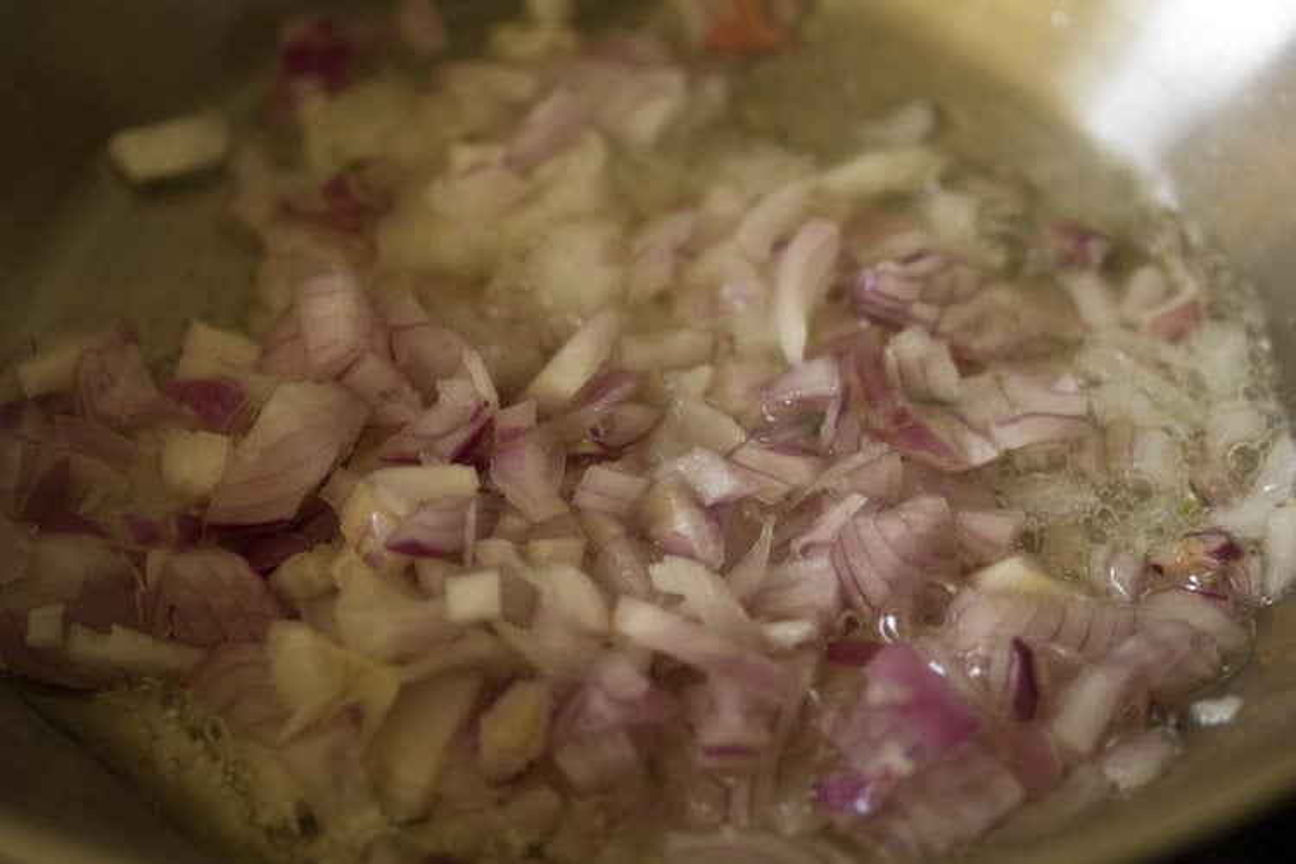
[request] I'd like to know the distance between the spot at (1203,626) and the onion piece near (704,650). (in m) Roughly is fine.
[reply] 0.06
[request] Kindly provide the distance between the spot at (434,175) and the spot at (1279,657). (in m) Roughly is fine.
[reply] 0.12
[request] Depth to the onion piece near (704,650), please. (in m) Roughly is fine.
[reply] 0.22
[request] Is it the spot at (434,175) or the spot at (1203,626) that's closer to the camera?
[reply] spot at (1203,626)
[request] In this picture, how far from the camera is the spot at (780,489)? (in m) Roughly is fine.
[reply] 0.23
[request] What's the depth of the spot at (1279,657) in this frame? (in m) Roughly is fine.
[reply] 0.23
